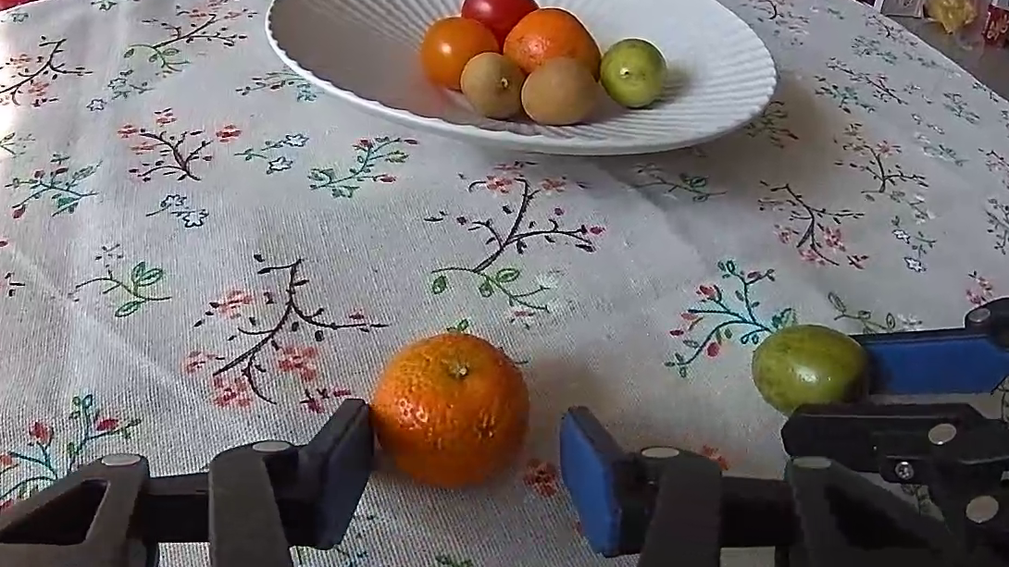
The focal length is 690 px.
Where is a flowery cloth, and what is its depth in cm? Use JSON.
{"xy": [68, 230], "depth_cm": 20.6}
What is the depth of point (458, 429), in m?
0.14
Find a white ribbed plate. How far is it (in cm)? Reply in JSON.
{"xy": [350, 21], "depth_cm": 28.2}
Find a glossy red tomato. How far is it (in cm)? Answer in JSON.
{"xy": [494, 5], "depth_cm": 28.1}
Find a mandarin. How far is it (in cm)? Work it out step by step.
Pixel: (448, 401)
Edges: (433, 337), (469, 484)
Span in pixels = √((469 − 433)² + (484 − 337)²) = 151 px
Actual span ≈ 3.4 cm
Depth = focal length × actual span ÷ span in pixels = 690 × 3.4 ÷ 151 = 15.5 cm
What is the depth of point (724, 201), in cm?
24.4
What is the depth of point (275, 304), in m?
0.19
